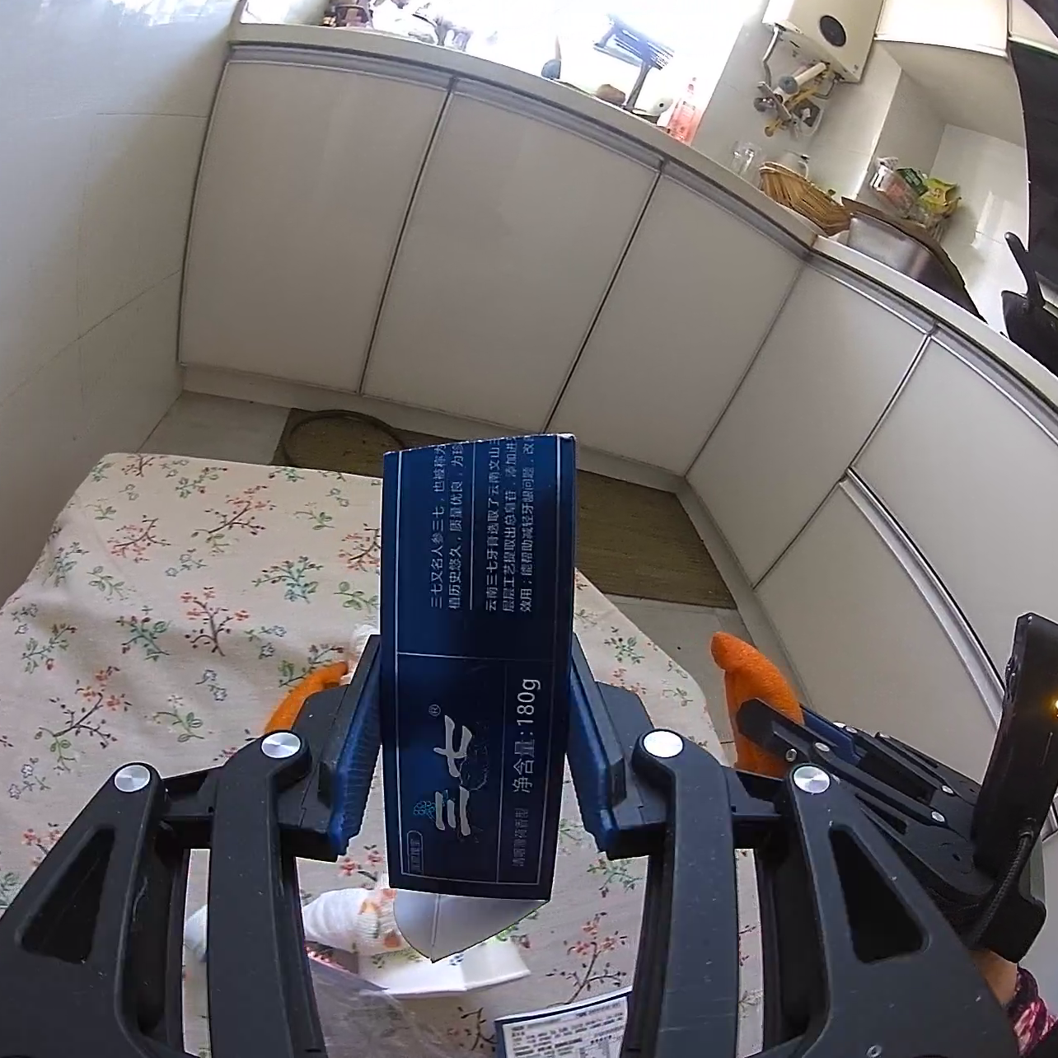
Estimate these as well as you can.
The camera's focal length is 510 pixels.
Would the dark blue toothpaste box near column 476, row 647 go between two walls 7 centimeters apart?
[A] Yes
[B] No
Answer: A
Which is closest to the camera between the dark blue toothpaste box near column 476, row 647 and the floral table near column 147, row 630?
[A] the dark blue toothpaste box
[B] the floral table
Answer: A
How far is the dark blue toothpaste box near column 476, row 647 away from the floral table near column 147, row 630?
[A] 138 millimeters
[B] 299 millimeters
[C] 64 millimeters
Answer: B
